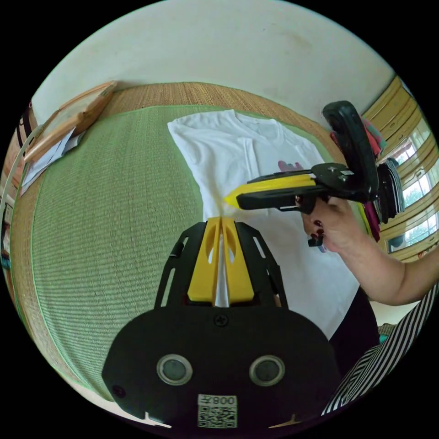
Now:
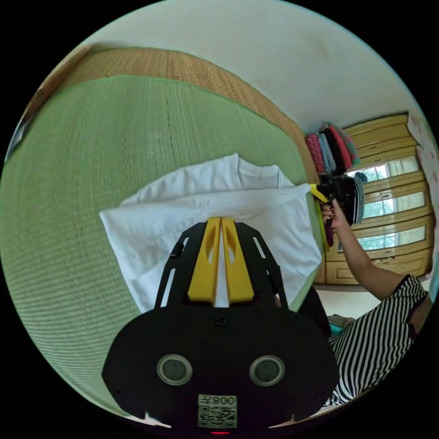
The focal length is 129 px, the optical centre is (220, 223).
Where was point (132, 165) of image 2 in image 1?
[174, 160]
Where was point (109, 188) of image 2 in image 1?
[158, 174]
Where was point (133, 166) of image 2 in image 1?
[175, 160]
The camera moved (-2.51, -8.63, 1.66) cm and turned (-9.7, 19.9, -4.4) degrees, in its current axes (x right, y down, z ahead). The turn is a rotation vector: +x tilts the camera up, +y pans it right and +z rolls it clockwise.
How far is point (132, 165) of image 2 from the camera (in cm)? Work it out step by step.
Match in image 1: (174, 160)
Lens distortion: too large to triangulate
Estimated depth: about 14.6 cm
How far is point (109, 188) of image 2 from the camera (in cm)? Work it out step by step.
Match in image 1: (158, 174)
Lens distortion: too large to triangulate
Estimated depth: about 12.6 cm
